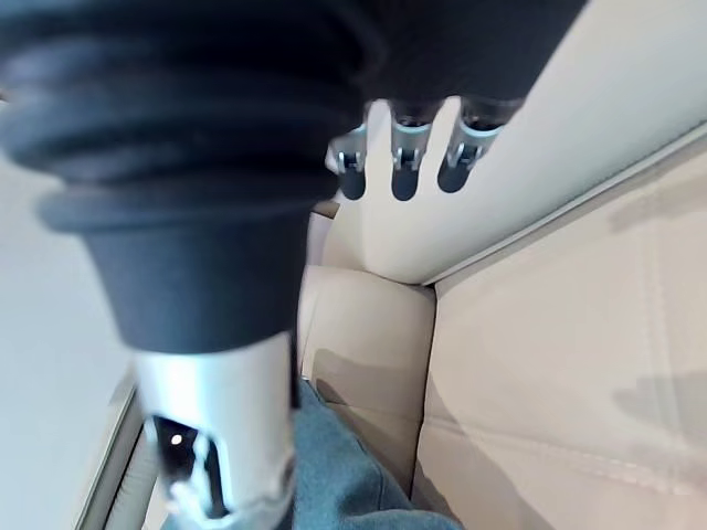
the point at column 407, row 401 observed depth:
0.45 m
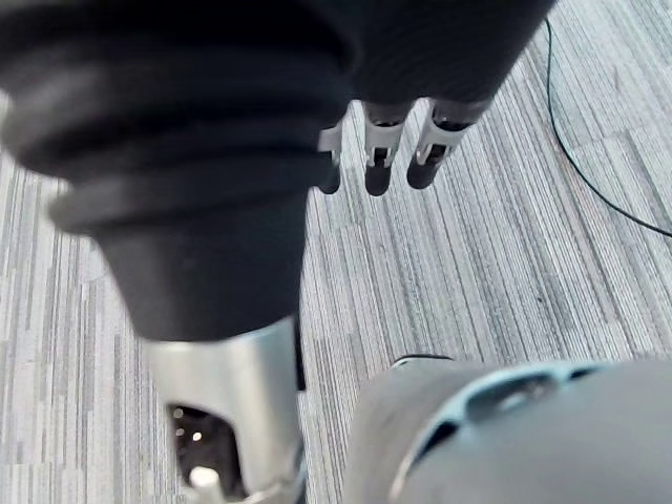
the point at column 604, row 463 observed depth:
0.11 m
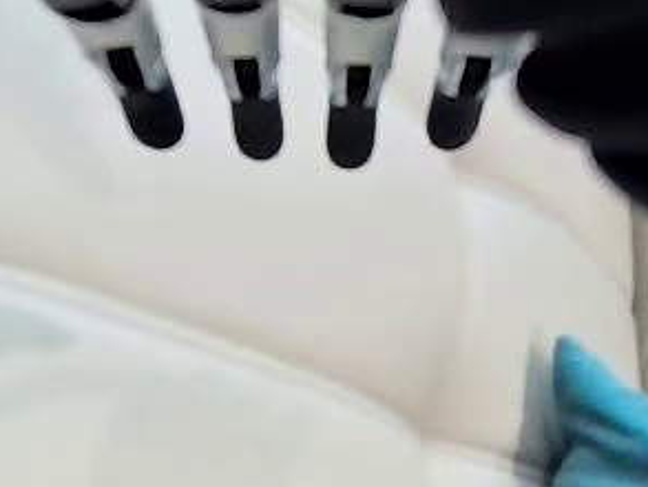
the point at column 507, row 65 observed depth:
0.14 m
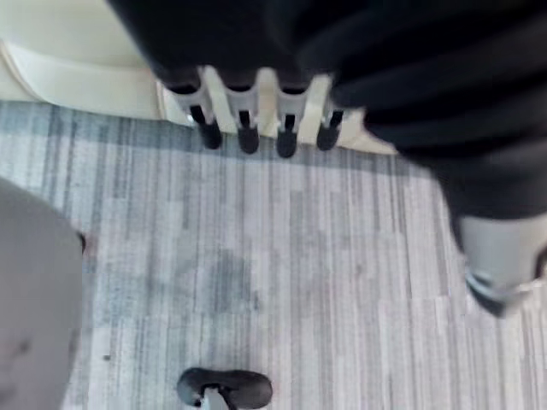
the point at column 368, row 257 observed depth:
0.67 m
